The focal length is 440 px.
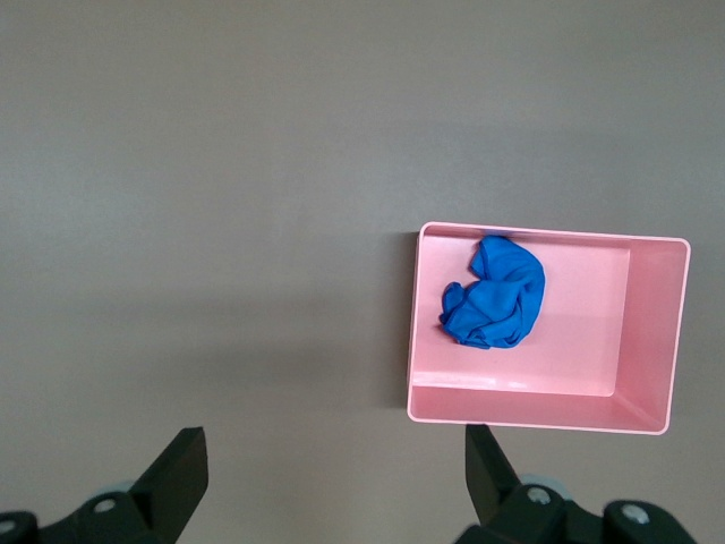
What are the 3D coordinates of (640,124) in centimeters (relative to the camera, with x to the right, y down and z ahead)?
(38.0, -20.7, 60.0)

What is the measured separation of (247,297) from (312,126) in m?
0.255

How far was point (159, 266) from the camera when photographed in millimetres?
617

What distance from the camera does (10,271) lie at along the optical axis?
61.8 cm

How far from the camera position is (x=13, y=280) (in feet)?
2.031

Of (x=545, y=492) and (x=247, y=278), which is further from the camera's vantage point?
(x=247, y=278)

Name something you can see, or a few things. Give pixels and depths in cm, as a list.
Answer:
- cloth [495,294]: 58.2 cm
- bin [646,339]: 57.9 cm

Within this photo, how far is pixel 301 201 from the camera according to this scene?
60.9 cm

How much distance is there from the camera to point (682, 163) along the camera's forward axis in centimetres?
60.4

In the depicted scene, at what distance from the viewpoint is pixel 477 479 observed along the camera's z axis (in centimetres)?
13.3

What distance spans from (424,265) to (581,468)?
1.259 feet

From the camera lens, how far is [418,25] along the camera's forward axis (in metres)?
0.588

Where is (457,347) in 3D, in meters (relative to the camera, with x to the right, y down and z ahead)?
(0.131, 0.105, 0.627)

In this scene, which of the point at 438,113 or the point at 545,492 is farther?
the point at 438,113

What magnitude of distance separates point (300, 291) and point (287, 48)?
0.333m

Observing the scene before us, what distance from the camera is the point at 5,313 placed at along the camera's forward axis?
623 millimetres

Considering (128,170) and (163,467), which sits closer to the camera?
(163,467)

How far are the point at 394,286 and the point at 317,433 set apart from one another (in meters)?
0.243
